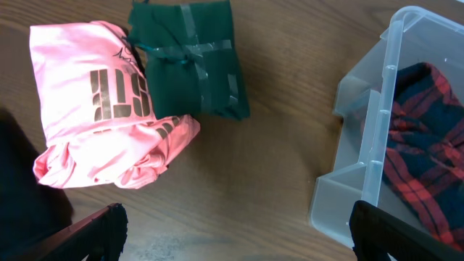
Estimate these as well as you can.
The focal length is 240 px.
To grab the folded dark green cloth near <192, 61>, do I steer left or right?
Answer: Left.
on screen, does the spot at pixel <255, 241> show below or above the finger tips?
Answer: Below.
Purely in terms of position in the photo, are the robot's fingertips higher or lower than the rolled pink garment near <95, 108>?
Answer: Lower.
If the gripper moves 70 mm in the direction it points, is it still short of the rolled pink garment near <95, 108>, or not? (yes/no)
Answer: Yes.
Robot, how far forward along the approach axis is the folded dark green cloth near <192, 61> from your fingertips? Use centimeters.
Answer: ~23.0 cm.
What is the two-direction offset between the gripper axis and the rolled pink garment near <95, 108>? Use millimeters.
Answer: 158 mm left; 22 mm down.
